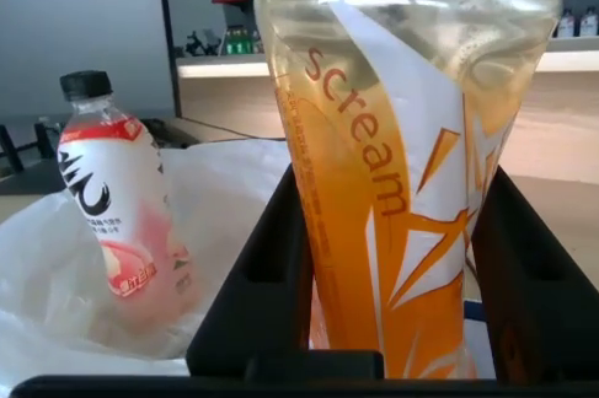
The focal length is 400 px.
Input: Depth reading at the bottle @ (111, 168)?
Output: 11.5 inches
Input: What length does the bottle @ (111, 168) have?
Output: 8.3 inches
